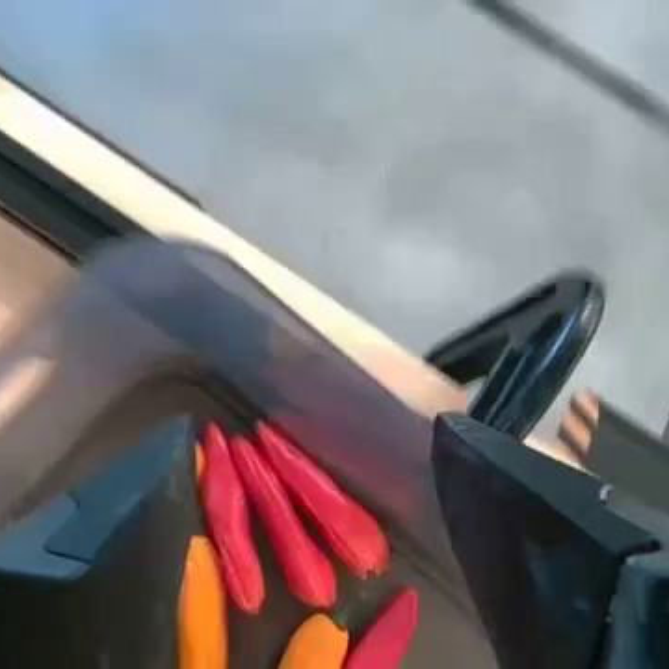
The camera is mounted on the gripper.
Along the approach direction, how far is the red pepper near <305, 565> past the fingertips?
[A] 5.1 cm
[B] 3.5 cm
[A]
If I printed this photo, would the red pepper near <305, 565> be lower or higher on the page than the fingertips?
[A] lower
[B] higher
[A]
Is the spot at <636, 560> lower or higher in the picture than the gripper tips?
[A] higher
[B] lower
[B]
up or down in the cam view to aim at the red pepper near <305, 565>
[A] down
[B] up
[A]
